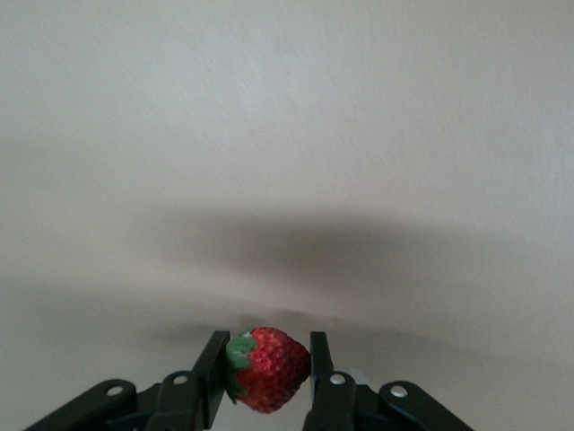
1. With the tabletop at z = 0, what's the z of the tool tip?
The drop is 2.7 cm.
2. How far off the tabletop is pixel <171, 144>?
It's 0.0 cm up.
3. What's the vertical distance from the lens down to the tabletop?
The camera is at 17.9 cm.
